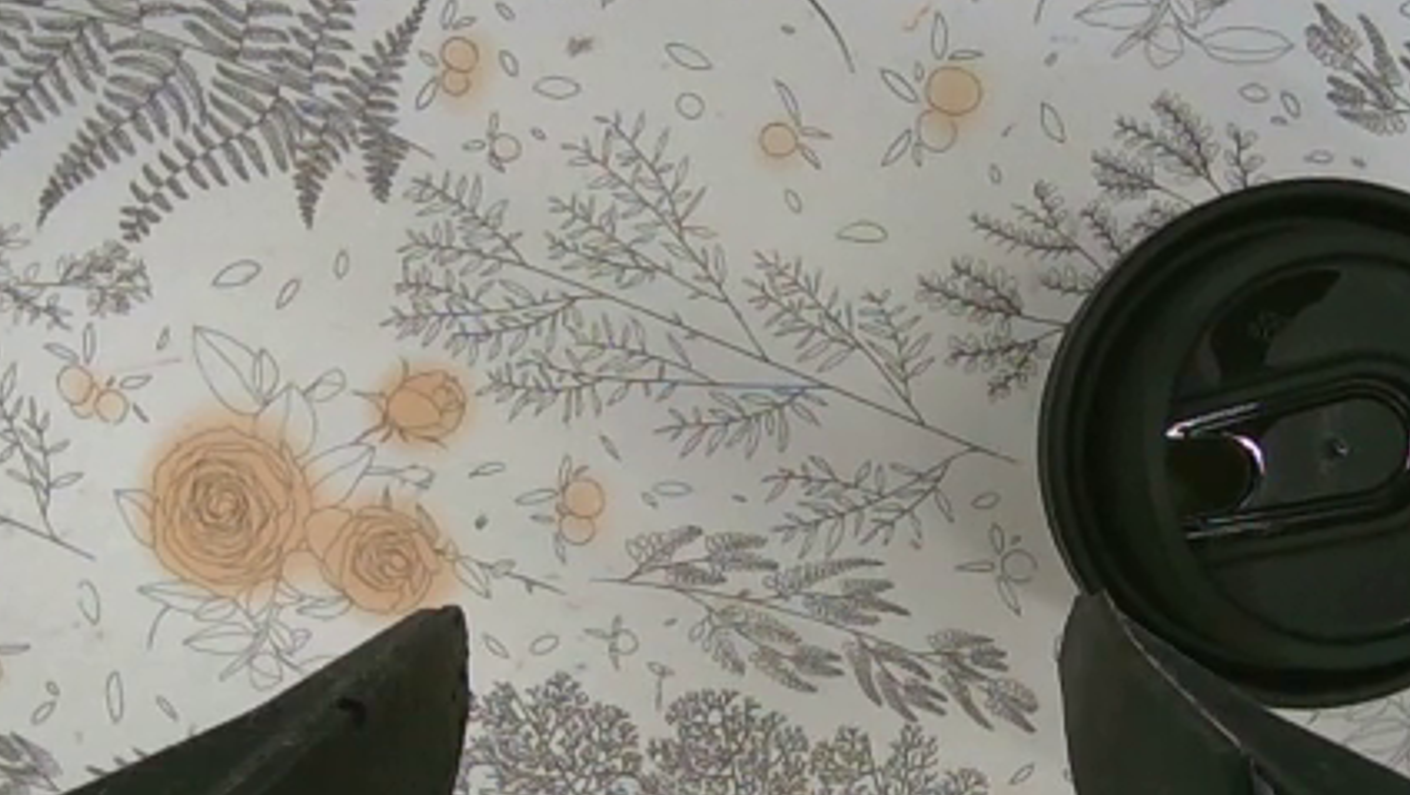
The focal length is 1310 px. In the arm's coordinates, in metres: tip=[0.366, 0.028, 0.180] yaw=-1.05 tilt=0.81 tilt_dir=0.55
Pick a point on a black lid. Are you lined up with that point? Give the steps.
Black lid: at (1311, 414)
Going straight down, the gripper lands at: (797, 506)
Offset right in the picture ≈ 0.086 m
Offset up in the picture ≈ 0.025 m
Picture right, in the arm's axes = (cos(yaw), sin(yaw)) = (cos(-1.05), sin(-1.05)) = (0.498, -0.867)
Picture up, in the arm's axes = (-sin(yaw), cos(yaw)) = (0.867, 0.498)
Move = offset right * picture right + offset up * picture up = 0.086 * (0.498, -0.867) + 0.025 * (0.867, 0.498) = (0.065, -0.062) m
New position = tip + move = (0.366, 0.028) + (0.065, -0.062) = (0.431, -0.034) m
Distance to move = sqrt(0.065^2 + (-0.062)^2) = 0.090 m
Lined up (within 0.02 m)? 0.090 >= 0.02, so no
